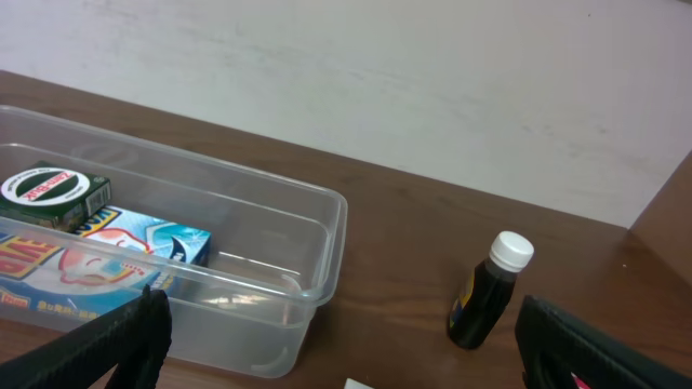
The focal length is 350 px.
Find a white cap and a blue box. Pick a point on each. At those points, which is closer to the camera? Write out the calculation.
White cap: pixel (513, 247), depth ~ 27.7 cm
Blue box: pixel (58, 280), depth ~ 21.3 cm
Comparison: 21.3 < 27.7
Closer to the camera: blue box
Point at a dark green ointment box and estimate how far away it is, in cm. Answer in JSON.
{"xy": [54, 196], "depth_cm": 27.3}
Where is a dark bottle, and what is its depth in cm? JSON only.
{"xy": [483, 297], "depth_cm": 29.4}
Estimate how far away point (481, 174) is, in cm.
62.1
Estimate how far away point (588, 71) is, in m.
0.531
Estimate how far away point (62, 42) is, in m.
0.547
